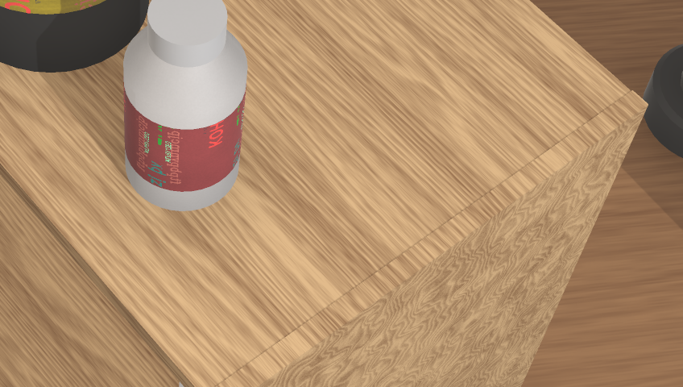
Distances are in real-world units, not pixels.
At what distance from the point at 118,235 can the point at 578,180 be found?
21.7 centimetres

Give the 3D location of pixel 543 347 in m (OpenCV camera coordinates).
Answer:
(0.129, 0.098, 0.988)

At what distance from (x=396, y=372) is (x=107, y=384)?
260 millimetres

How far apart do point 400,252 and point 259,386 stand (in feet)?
0.284

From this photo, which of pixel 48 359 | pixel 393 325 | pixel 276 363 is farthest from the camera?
pixel 48 359

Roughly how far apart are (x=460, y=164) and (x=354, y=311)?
9.0cm

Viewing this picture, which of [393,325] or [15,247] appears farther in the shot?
[15,247]

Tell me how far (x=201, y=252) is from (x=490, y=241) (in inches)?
5.26

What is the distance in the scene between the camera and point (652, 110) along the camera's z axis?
42.48 inches

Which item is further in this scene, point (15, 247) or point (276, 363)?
point (15, 247)

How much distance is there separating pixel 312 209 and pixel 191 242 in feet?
0.178

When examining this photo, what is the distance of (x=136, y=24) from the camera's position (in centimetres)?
69.4

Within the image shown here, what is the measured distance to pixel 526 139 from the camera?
2.264 feet

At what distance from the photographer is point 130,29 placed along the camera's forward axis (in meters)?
0.690

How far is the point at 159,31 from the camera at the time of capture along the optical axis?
1.887ft

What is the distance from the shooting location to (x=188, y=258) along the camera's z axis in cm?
63.8

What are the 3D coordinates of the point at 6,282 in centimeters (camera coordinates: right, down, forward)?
(-20.9, 5.5, 96.1)

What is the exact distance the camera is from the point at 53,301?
958 mm

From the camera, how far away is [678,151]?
3.531ft

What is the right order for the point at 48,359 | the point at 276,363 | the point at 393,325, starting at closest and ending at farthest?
the point at 276,363 < the point at 393,325 < the point at 48,359

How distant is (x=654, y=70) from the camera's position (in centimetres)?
108.4

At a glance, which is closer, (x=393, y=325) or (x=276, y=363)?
(x=276, y=363)

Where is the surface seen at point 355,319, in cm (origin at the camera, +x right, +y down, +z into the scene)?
(0.6, 5.2, 63.4)
